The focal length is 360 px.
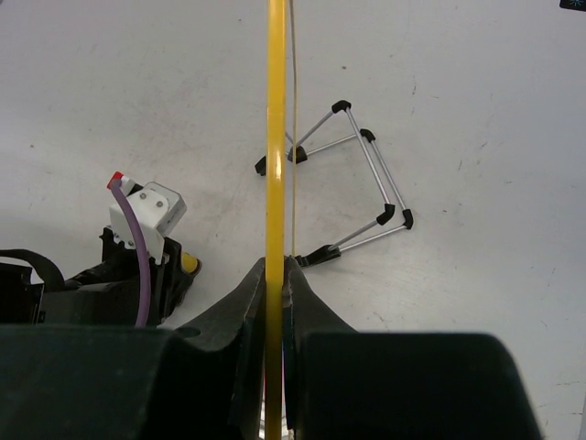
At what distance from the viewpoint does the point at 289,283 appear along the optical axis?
11.2 centimetres

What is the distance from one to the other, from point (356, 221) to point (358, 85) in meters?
0.214

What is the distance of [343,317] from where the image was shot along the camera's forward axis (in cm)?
44.8

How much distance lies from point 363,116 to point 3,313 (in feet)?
1.531

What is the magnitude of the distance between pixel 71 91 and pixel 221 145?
1.010ft

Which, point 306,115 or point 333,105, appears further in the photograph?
point 306,115

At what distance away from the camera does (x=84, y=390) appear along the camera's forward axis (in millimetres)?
31

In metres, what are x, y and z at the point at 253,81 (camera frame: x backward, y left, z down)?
(-0.569, 0.064, -0.229)

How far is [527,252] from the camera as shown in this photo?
438mm

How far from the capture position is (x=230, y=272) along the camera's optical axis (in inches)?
19.09

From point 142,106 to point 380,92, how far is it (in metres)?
0.382

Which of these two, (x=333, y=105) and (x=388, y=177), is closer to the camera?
(x=333, y=105)

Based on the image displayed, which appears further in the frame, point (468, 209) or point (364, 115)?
point (364, 115)

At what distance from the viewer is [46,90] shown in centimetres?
62.8

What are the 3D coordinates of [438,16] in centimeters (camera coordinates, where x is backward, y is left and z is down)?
(-55.4, -22.6, -32.5)

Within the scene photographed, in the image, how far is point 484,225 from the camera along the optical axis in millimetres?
455

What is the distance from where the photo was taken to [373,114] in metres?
0.522

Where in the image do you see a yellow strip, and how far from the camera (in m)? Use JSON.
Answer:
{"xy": [274, 137], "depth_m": 0.111}

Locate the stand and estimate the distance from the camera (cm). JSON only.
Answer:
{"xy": [374, 170], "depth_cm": 39.1}
